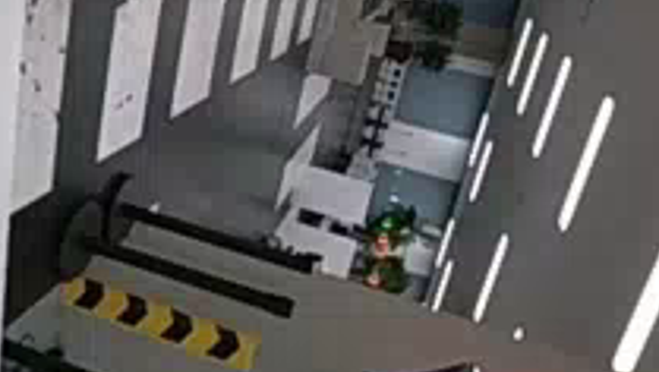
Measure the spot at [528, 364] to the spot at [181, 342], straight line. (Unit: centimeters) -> 143.5 centimeters
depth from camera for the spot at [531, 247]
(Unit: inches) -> 299.7 inches
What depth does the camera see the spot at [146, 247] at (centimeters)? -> 316.8 centimeters
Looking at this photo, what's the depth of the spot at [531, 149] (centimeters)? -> 910.4 centimeters
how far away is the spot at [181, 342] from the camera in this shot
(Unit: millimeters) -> 2568 millimeters
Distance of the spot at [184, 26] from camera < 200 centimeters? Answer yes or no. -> no
